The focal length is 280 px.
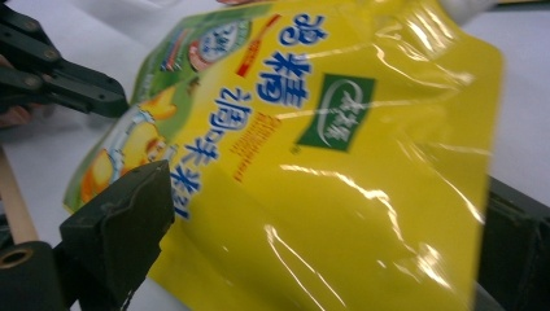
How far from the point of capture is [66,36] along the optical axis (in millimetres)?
274

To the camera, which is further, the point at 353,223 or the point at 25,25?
the point at 25,25

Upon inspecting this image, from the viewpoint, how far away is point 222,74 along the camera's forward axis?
11.2 centimetres

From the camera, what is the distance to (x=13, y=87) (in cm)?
15.2

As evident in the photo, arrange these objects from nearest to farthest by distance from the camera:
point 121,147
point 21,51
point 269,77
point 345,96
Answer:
point 345,96 < point 269,77 < point 121,147 < point 21,51

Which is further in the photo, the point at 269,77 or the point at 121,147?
the point at 121,147

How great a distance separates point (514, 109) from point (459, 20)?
0.171 feet

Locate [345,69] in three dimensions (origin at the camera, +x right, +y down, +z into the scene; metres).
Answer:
(0.024, -0.029, 0.093)

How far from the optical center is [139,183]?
75 mm

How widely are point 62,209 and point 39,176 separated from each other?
4.3cm

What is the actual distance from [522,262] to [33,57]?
0.775ft

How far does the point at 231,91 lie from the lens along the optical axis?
113 mm

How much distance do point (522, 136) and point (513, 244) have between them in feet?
0.207

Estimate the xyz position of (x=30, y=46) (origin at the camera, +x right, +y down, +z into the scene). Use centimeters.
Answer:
(-14.4, -6.5, 16.5)

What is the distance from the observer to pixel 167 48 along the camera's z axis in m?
0.165

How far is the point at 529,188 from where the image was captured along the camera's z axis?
0.315ft

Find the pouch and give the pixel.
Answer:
[337,149]

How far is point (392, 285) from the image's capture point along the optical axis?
6.7 centimetres
